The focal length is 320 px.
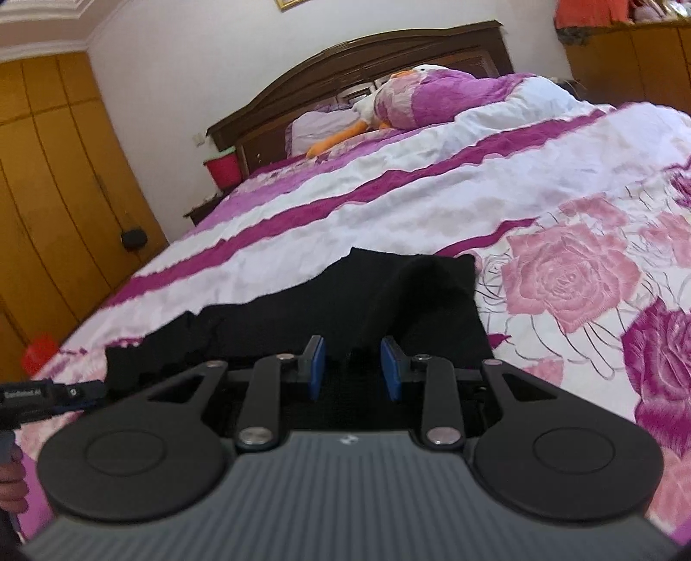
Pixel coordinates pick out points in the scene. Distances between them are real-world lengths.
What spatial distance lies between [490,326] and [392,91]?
1053 millimetres

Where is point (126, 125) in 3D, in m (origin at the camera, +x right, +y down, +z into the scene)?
(-1.946, -1.231, 2.071)

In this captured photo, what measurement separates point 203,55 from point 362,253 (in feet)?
7.882

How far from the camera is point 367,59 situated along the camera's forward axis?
68.51 inches

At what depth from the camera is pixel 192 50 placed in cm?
177.5

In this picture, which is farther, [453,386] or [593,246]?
[593,246]

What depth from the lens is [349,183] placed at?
683 mm

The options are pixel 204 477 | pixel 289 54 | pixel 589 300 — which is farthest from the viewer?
pixel 289 54

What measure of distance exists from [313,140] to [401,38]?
0.903 meters

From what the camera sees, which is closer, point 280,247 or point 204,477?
point 204,477

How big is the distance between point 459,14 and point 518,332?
2257 mm

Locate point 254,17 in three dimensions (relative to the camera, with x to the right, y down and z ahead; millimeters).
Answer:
(-672, -1744, 1652)

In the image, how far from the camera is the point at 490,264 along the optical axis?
0.801 feet

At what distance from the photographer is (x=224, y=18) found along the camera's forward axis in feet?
5.425

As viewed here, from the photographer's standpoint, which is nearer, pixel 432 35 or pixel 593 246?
pixel 593 246

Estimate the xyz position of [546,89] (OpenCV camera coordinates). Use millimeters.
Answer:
(501, -454, 615)

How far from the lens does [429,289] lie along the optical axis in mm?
197

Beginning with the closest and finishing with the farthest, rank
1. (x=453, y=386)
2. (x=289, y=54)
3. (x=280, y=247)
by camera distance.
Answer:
(x=453, y=386)
(x=280, y=247)
(x=289, y=54)

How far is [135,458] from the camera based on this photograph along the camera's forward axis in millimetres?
42

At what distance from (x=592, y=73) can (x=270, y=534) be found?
2343 millimetres

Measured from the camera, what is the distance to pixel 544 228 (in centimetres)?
24.3

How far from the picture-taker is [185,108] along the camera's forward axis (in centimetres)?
200.8

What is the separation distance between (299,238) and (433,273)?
0.300 meters
